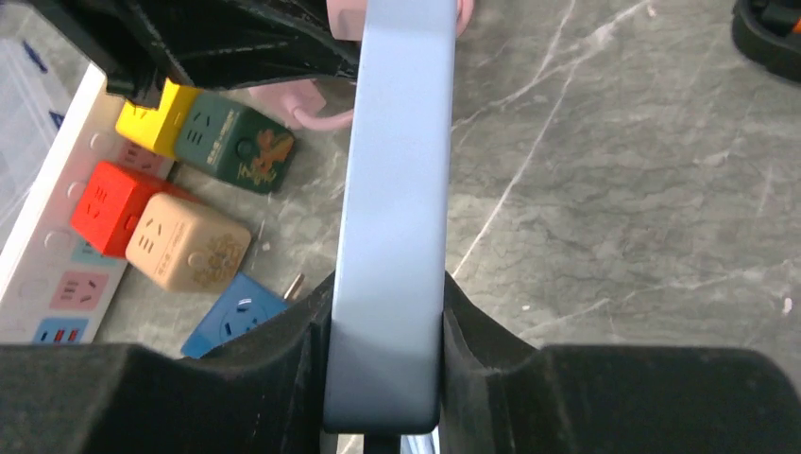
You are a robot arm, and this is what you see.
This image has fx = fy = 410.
Q1. For a person facing the camera, which one is on their left, the white power strip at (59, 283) or the plug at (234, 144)?
A1. The plug.

Q2. If I tell someone standing where the camera is to look left of the white power strip to find the plug, is that correct advice?
A2. No.

